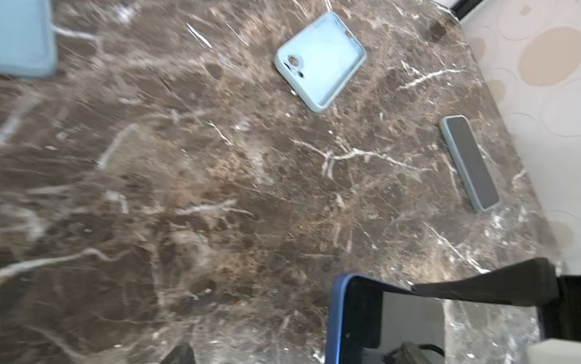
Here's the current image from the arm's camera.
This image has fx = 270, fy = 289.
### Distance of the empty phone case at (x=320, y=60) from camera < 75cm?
Yes

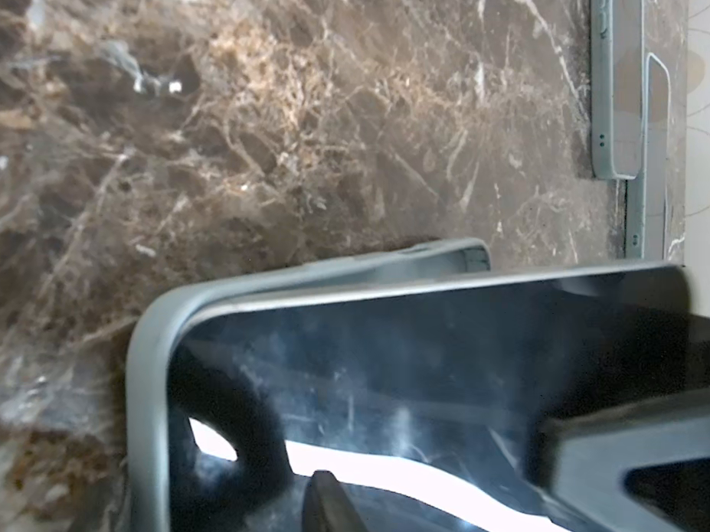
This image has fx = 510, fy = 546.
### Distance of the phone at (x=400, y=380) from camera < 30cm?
Yes

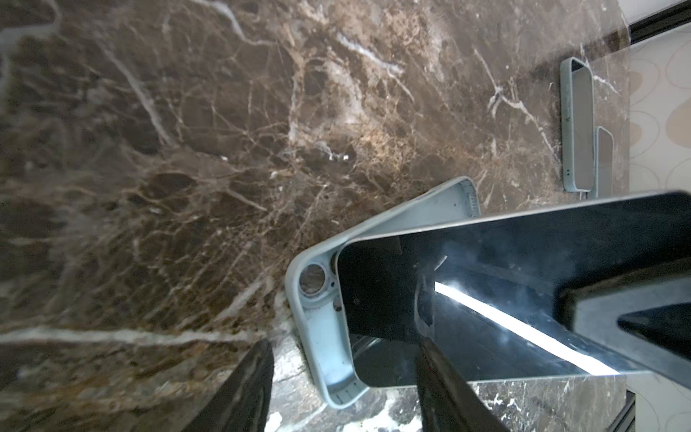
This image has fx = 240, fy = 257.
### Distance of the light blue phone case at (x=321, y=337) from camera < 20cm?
Yes

